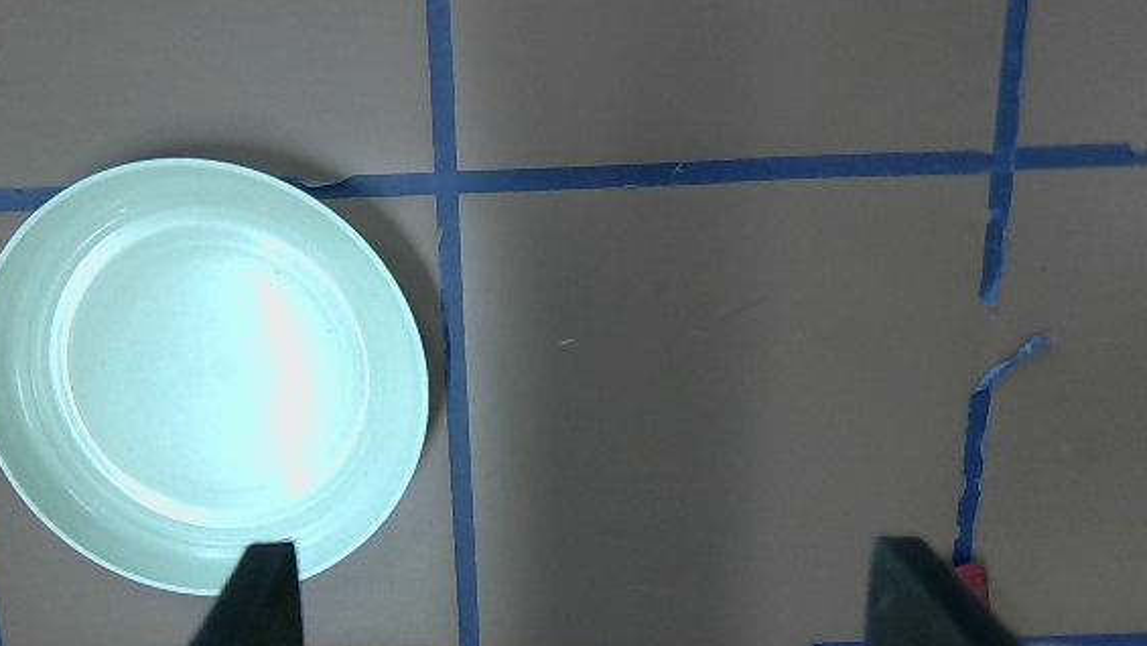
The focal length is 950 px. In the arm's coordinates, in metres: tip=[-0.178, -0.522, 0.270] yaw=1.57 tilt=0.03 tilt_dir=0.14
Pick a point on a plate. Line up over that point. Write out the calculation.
Plate: at (201, 382)
Going straight down, the gripper lands at: (550, 281)
Offset right in the image: about -0.158 m
Offset up in the image: about -0.042 m
Image right, in the arm's axes = (cos(yaw), sin(yaw)) = (cos(1.57), sin(1.57)) = (0.001, 1.000)
Image up, in the arm's axes = (-sin(yaw), cos(yaw)) = (-1.000, 0.001)
Move = offset right * image right + offset up * image up = -0.158 * (0.001, 1.000) + (-0.042) * (-1.000, 0.001) = (0.042, -0.158) m
Target = tip + move = (-0.178, -0.522) + (0.042, -0.158) = (-0.136, -0.680) m
Distance to move = sqrt(0.042^2 + (-0.158)^2) = 0.163 m
Lined up to begin with (within 0.02 m)? 0.163 >= 0.02, so no
